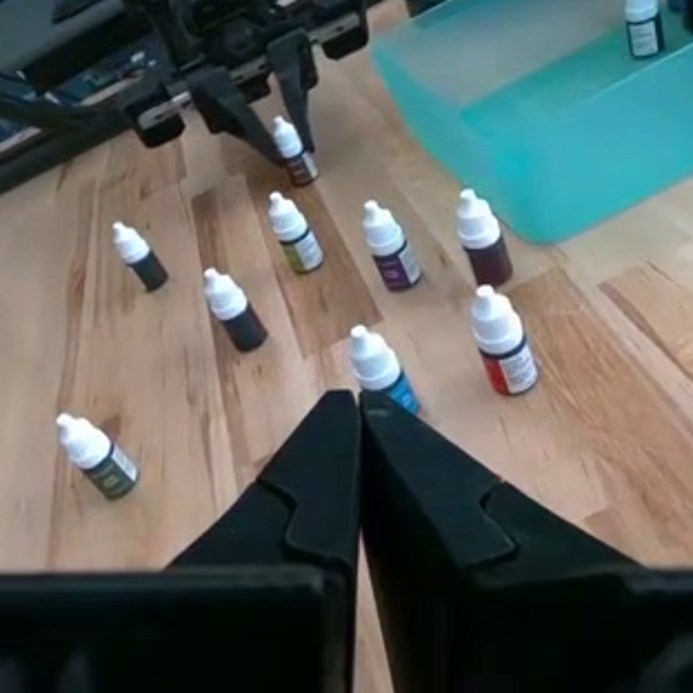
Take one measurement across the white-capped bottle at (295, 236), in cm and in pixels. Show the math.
Real size ~ 4.9 cm
Edge pixels: (273, 192), (312, 270)
Size in the image = sqrt((312 - 273)**2 + (270 - 192)**2) = 87 px
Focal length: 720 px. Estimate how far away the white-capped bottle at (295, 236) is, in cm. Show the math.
Depth = focal length * real size / size in the image = 720 * 4.9 / 87 = 40.6 cm
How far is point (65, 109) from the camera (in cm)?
73.0
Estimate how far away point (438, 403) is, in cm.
30.1
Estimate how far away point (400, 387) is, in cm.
28.8
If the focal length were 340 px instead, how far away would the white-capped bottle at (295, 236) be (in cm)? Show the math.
Depth = focal length * real size / size in the image = 340 * 4.9 / 87 = 19.1 cm
